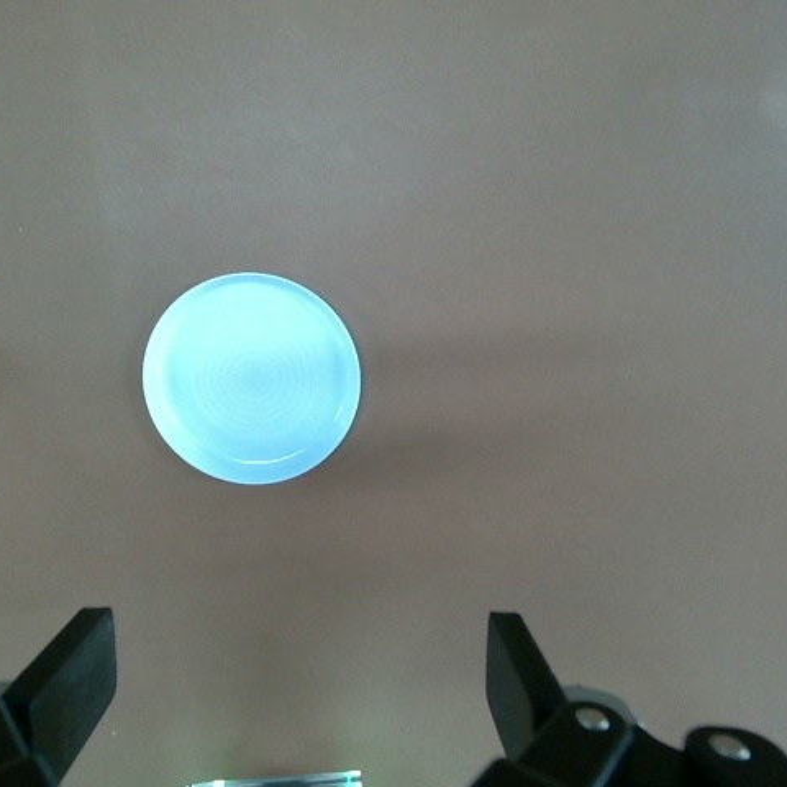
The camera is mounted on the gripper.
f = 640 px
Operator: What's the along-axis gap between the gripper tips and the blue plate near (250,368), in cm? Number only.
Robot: 39.4
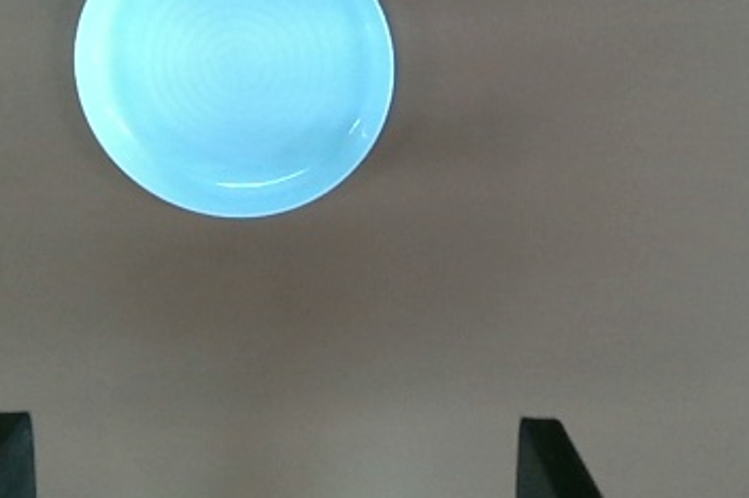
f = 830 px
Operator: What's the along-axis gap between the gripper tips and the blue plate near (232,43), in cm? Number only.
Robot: 33.1
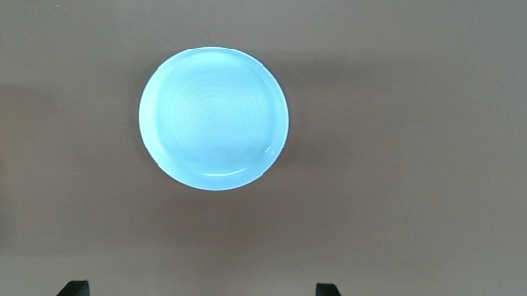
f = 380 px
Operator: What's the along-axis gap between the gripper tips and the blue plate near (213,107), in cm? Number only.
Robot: 32.5
